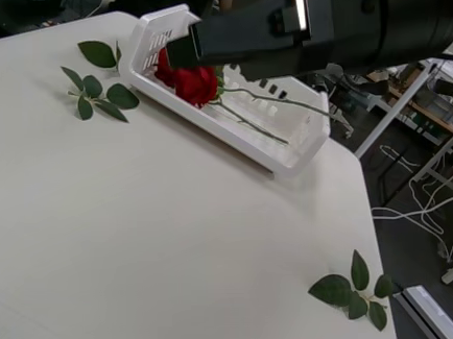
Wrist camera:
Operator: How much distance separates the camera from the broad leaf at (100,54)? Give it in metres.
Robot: 0.733 metres
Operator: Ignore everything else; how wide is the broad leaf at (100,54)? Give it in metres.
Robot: 0.051 metres
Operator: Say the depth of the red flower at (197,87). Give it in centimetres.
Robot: 75.9 centimetres
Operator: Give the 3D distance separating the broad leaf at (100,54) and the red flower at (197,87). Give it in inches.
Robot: 7.2 inches
